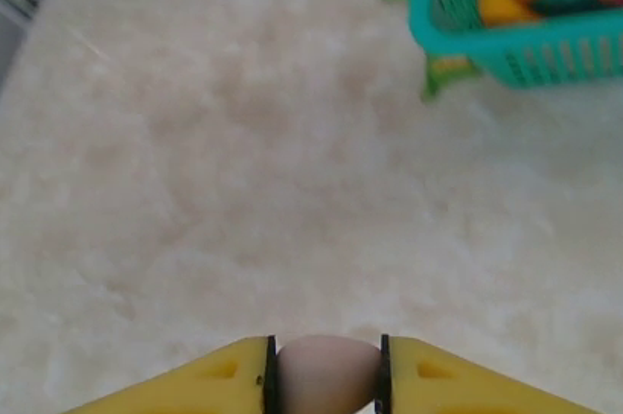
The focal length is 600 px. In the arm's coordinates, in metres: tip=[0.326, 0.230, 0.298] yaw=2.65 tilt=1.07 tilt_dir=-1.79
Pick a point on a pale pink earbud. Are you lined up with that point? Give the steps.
Pale pink earbud: pixel (325, 378)
Going straight down, the gripper lands at: (330, 371)
Offset right in the image: about 0.004 m
Offset up in the image: about -0.003 m
Image right, in the arm's axes = (cos(yaw), sin(yaw)) = (cos(2.65), sin(2.65)) = (-0.882, 0.472)
Image up, in the arm's axes = (-sin(yaw), cos(yaw)) = (-0.472, -0.882)
Move = offset right * image right + offset up * image up = 0.004 * (-0.882, 0.472) + (-0.003) * (-0.472, -0.882) = (-0.002, 0.005) m
New position = tip + move = (0.326, 0.230) + (-0.002, 0.005) = (0.324, 0.235) m
Length of the move = sqrt((-0.002)^2 + 0.005^2) = 0.005 m
Lined up (within 0.02 m)? 0.005 < 0.02, so yes
